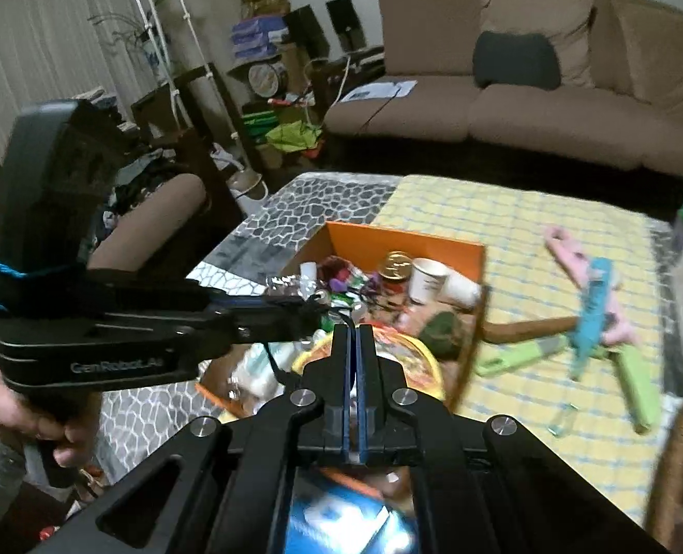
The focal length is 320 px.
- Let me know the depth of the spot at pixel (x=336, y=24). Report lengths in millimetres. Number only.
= 1424
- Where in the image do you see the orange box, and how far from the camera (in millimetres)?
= (x=403, y=237), 418 mm
